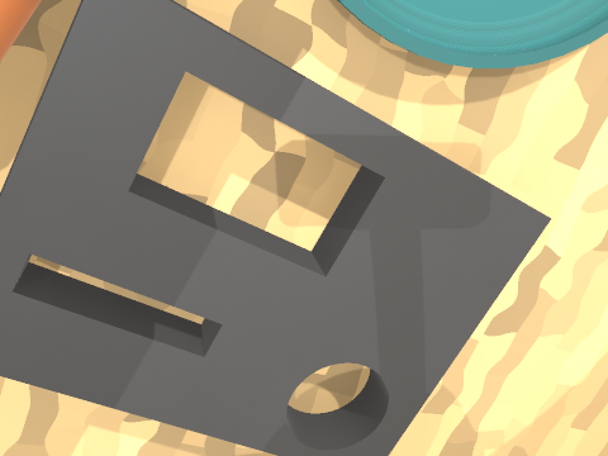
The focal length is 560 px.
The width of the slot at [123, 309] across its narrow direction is 0.5 inches.
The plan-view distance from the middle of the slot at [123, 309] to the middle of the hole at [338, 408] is 3.2 inches.
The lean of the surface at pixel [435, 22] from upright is 65°.
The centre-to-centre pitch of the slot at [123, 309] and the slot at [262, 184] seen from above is 2.1 inches.
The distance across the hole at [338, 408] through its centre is 1.4 inches.
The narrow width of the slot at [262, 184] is 1.4 inches.
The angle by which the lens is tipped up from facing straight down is 25°.
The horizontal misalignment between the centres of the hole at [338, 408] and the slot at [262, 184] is 3.3 inches.
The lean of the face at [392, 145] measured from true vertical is 90°.
